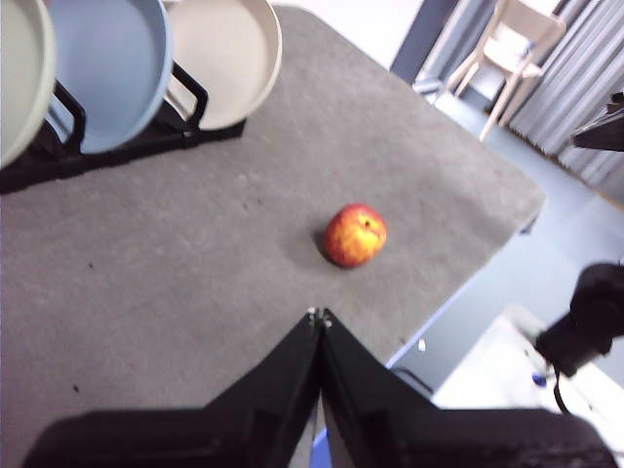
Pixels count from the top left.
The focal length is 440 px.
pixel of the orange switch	orange switch not visible
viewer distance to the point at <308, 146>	27.8 in
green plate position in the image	<19, 74>
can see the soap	0
